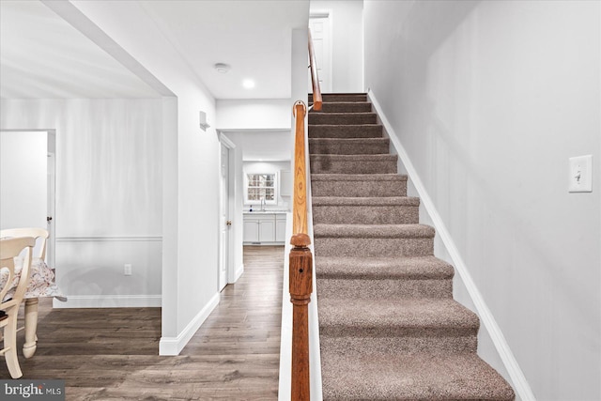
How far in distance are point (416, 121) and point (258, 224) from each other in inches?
242

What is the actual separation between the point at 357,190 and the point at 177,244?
1.53 m

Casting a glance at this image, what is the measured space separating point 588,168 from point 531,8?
705 millimetres

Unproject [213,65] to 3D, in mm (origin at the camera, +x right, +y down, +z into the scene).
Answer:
(-773, -1203, 2949)

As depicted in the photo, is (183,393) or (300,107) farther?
(183,393)

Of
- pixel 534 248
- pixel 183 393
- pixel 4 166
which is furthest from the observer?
pixel 4 166

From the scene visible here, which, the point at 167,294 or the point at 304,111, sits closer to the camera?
the point at 304,111

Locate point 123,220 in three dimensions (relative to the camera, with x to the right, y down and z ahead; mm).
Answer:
(-2065, 230, 3867)

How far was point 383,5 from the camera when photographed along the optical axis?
3693 mm

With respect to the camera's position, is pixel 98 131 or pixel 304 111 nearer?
pixel 304 111

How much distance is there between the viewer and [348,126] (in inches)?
134

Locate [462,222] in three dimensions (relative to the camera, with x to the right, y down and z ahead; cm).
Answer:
(91, 12, 186)

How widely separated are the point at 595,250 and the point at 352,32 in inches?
211

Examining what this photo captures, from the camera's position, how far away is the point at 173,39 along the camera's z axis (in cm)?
248

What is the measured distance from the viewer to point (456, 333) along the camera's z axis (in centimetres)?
163

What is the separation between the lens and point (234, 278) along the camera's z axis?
4840 millimetres

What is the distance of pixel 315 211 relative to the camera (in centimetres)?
244

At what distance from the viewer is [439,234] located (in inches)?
82.4

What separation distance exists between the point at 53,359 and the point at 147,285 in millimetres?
1344

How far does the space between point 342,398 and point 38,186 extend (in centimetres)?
545

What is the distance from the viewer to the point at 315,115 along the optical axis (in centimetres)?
369

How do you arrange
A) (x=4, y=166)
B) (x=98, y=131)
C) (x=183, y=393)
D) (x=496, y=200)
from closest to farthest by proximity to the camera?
(x=496, y=200) → (x=183, y=393) → (x=98, y=131) → (x=4, y=166)

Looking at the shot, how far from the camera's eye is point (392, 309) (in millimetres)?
1707
